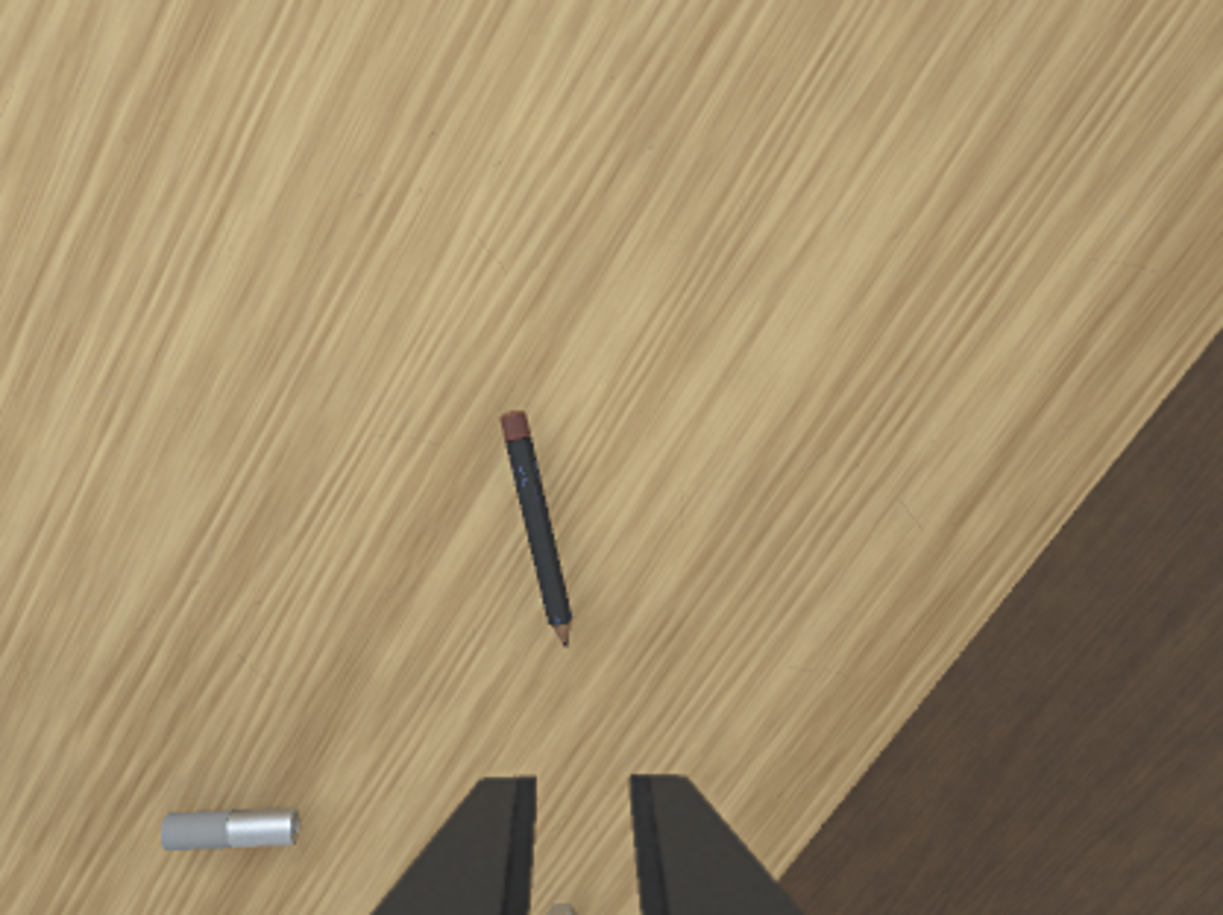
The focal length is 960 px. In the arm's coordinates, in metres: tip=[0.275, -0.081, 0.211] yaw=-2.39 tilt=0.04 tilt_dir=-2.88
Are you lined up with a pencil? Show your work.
Pencil: pixel (538, 520)
Spot straight below the gripper: (555, 416)
Gap right in the picture ~ -0.008 m
Gap up in the picture ~ -0.035 m
Picture right, in the arm's axes = (cos(yaw), sin(yaw)) = (cos(-2.39), sin(-2.39)) = (-0.731, -0.683)
Picture up, in the arm's axes = (-sin(yaw), cos(yaw)) = (0.683, -0.731)
Move = gap right * picture right + gap up * picture up = -0.008 * (-0.731, -0.683) + (-0.035) * (0.683, -0.731) = (-0.018, 0.031) m
Goal = tip + move = (0.275, -0.081) + (-0.018, 0.031) = (0.257, -0.050) m
Distance to move = sqrt((-0.018)**2 + 0.031**2) = 0.036 m
Lined up (within 0.02 m)? 0.036 >= 0.02, so no
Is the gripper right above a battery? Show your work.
Battery: pixel (230, 828)
Spot straight below the gripper: (555, 416)
Gap right in the picture ~ -0.131 m
Gap up in the picture ~ -0.156 m
Picture right, in the arm's axes = (cos(yaw), sin(yaw)) = (cos(-2.39), sin(-2.39)) = (-0.731, -0.683)
Picture up, in the arm's axes = (-sin(yaw), cos(yaw)) = (0.683, -0.731)
Move = gap right * picture right + gap up * picture up = -0.131 * (-0.731, -0.683) + (-0.156) * (0.683, -0.731) = (-0.011, 0.204) m
Goal = tip + move = (0.275, -0.081) + (-0.011, 0.204) = (0.264, 0.123) m
Distance to move = sqrt((-0.011)**2 + 0.204**2) = 0.204 m
Lined up (within 0.02 m)? 0.204 >= 0.02, so no
